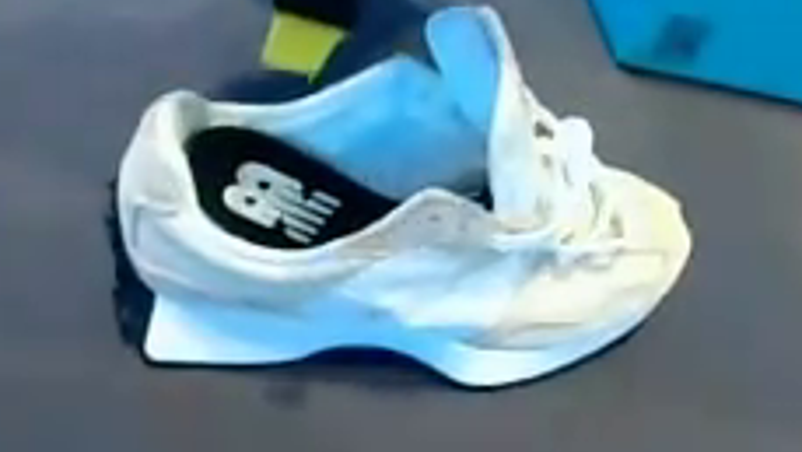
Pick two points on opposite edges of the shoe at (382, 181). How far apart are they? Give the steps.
Real span: about 14.6 cm
Opposite edges: (349, 74), (443, 375)
Apparent span = sqrt((443 - 349)^2 + (375 - 74)^2) = 315 px
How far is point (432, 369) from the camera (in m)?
0.36
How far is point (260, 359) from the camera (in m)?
0.34
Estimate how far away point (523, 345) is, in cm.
33.7
